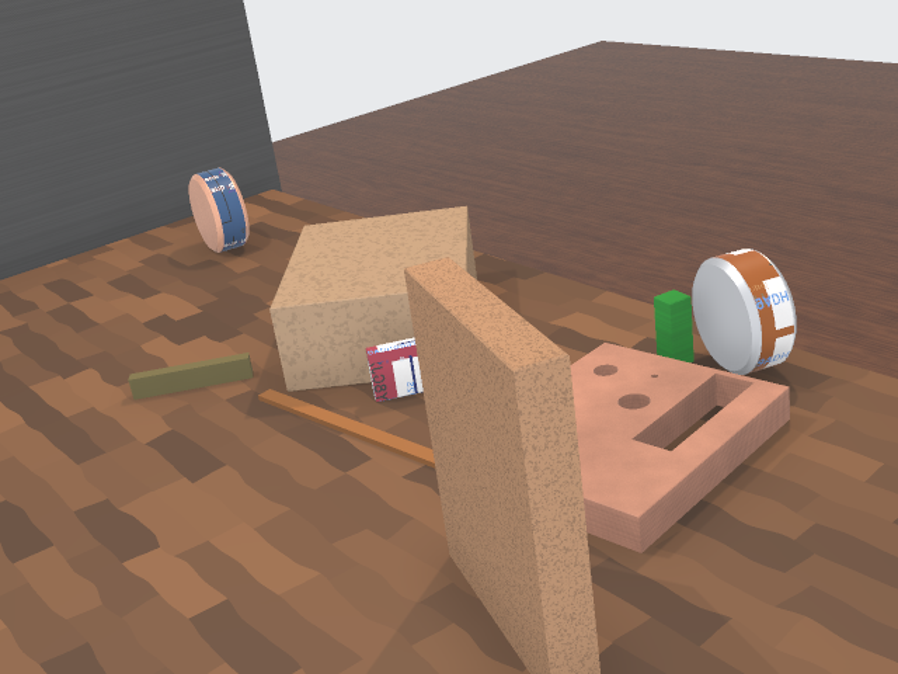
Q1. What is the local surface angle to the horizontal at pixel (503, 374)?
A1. ~89°.

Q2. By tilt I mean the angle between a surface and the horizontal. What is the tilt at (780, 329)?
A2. ~87°.

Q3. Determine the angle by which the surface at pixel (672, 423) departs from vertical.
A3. ~0°.

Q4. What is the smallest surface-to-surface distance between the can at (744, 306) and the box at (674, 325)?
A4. ~0.009 metres.

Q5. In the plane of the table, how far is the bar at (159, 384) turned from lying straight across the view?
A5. ~9°.

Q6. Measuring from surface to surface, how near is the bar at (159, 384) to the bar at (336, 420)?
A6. ~0.038 metres.

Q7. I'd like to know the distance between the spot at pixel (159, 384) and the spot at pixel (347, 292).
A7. ~0.174 metres.

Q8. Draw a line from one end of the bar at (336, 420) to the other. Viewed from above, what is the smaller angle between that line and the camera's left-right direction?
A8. ~43°.

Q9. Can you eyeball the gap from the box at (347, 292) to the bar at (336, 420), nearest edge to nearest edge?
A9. ~0.008 metres.

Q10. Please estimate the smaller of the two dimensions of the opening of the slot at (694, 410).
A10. ~0.029 metres.

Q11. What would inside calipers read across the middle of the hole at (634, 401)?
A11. ~0.021 metres.

